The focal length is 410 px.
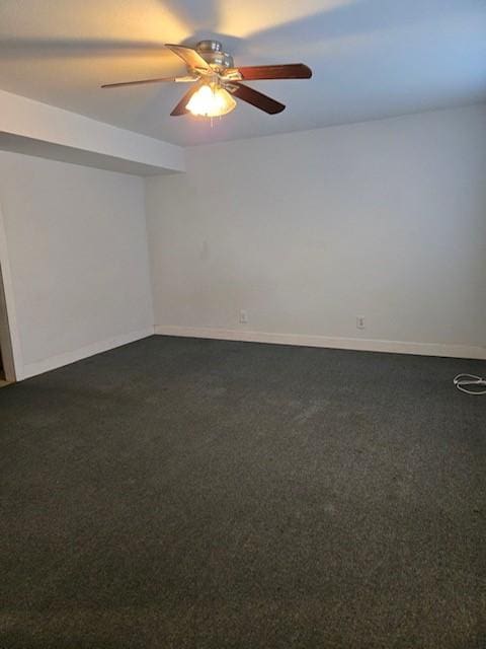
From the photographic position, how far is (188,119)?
149 inches

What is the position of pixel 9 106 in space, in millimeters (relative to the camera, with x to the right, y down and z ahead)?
(-1720, -1600, 3039)

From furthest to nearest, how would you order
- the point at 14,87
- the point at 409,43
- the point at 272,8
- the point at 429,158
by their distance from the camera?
1. the point at 429,158
2. the point at 14,87
3. the point at 409,43
4. the point at 272,8

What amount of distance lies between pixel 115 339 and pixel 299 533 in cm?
379

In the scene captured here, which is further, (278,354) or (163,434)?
(278,354)

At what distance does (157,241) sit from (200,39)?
10.9 ft

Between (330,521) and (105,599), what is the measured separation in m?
0.98

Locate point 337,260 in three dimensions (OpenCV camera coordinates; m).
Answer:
(1.03, -0.70, 4.49)

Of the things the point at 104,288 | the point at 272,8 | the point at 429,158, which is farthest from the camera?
the point at 104,288

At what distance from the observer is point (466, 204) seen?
3891mm

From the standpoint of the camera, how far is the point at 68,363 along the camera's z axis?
4.40m

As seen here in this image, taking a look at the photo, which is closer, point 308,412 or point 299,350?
point 308,412

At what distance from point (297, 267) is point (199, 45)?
269 centimetres

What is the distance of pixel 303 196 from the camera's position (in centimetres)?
452

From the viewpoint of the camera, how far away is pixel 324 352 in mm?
4512

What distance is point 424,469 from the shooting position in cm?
226

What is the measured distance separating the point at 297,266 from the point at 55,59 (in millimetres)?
2963

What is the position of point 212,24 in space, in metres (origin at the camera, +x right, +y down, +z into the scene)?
(-0.16, -1.55, 2.14)

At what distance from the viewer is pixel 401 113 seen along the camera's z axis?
12.7 ft

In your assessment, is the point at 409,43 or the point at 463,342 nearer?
the point at 409,43

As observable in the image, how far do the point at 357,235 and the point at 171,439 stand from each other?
291 centimetres

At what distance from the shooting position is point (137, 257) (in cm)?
537

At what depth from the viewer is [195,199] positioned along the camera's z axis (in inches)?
201
